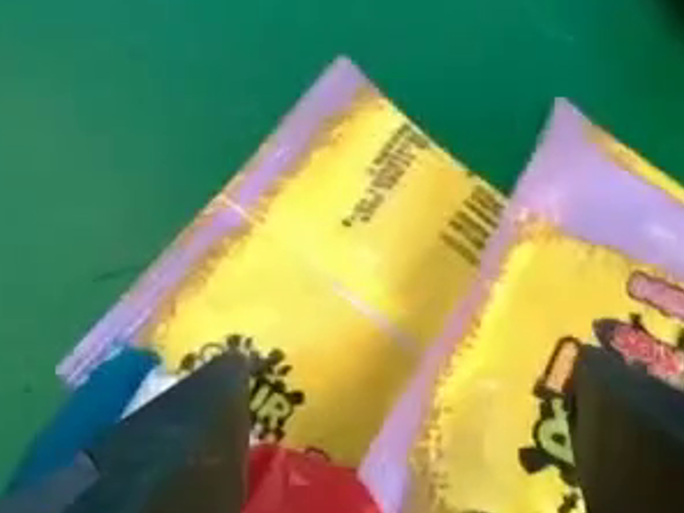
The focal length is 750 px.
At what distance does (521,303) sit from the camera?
139 millimetres

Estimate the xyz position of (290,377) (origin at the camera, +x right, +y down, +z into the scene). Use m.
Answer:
(-0.010, 0.023, 0.140)

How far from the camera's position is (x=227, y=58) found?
15.9 centimetres

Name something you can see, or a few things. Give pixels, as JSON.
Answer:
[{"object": "white-and-blue bar", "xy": [93, 414]}]

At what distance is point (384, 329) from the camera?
0.14 metres

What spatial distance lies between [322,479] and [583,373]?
52 mm

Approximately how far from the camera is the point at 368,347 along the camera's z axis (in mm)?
141

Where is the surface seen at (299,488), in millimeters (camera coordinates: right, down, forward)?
(-7, 40, 128)

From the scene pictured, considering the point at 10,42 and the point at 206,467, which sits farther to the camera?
the point at 10,42

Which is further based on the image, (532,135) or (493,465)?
(532,135)

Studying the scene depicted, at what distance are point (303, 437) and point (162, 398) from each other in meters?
0.06

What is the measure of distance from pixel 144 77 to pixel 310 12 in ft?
0.12

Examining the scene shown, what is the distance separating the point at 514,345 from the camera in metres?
0.14

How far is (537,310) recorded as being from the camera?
0.14 meters

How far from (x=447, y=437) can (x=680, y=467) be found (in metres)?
0.06

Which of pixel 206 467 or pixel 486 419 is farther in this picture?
pixel 486 419

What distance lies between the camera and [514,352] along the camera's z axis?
0.14m

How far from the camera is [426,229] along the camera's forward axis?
146 mm
